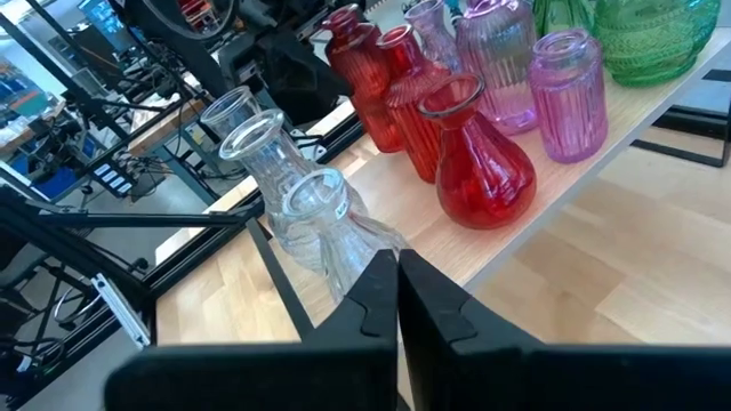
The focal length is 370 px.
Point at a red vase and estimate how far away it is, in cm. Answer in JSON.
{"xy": [486, 176], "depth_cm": 24.1}
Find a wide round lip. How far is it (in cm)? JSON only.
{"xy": [432, 114], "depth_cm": 21.9}
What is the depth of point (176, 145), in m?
1.81
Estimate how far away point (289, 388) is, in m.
0.04
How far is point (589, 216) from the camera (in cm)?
40.2
